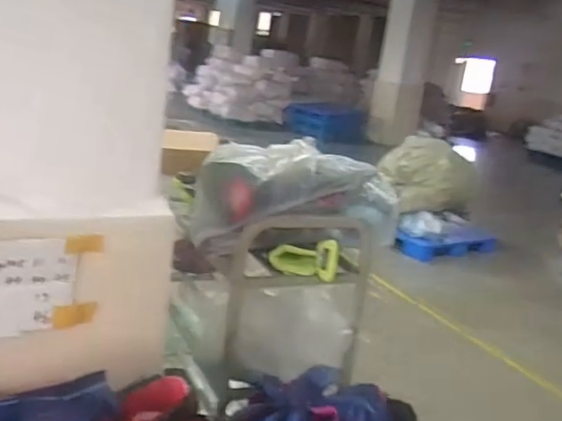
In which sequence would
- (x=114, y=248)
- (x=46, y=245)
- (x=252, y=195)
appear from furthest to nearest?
(x=252, y=195)
(x=114, y=248)
(x=46, y=245)

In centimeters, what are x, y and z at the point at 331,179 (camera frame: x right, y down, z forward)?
(9.6, -5.8, 108.7)

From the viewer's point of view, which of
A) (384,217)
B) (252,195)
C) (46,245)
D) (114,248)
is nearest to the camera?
(46,245)

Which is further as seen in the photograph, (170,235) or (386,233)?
(386,233)

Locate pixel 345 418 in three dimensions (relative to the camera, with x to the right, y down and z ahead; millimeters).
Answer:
(94, 304, 841)

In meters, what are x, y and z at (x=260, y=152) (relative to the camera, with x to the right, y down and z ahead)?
(-0.040, -0.113, 1.125)

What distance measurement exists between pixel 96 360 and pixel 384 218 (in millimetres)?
640

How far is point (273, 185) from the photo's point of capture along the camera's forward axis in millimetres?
1052

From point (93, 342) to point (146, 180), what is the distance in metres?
0.26

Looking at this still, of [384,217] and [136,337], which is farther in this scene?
[384,217]

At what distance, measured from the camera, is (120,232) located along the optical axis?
2.883 feet

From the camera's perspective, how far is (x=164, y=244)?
90.9cm

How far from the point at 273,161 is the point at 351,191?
0.527 ft

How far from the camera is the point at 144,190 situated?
2.926ft

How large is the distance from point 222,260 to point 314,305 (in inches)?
9.97

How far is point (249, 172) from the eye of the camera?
1051 mm

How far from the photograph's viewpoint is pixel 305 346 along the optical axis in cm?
125.5

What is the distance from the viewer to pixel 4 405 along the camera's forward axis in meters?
0.73

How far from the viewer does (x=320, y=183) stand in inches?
42.32

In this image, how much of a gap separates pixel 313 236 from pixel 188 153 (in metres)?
0.59

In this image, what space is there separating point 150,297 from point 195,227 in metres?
0.24

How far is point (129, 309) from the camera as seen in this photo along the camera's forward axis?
90.6 centimetres

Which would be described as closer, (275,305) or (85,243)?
(85,243)
